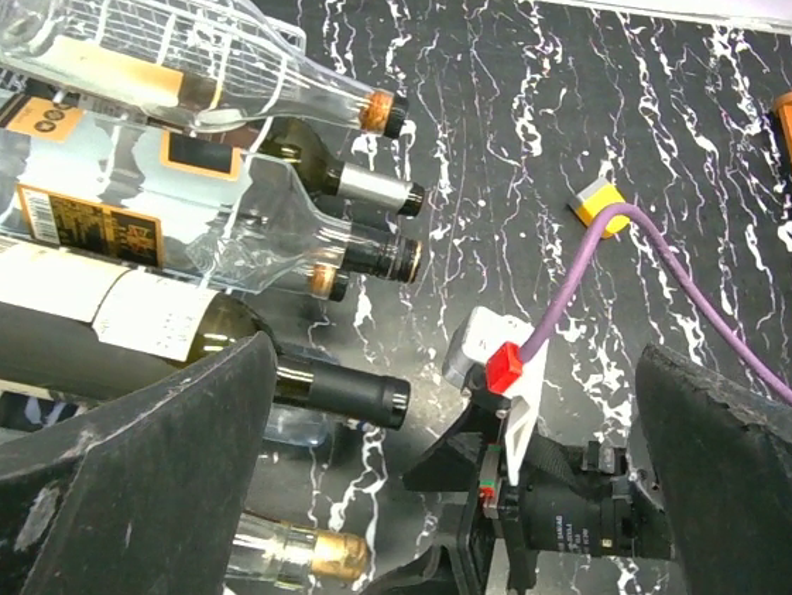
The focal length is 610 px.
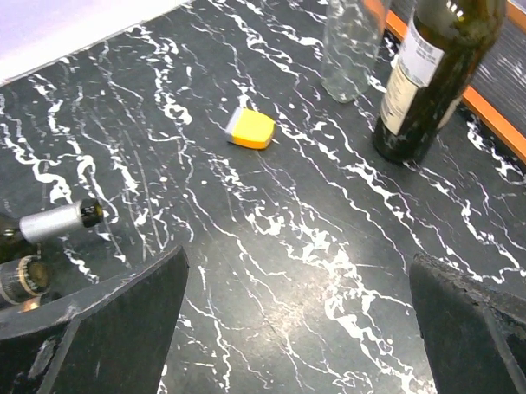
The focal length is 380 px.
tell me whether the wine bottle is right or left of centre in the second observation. right
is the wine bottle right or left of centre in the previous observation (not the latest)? left
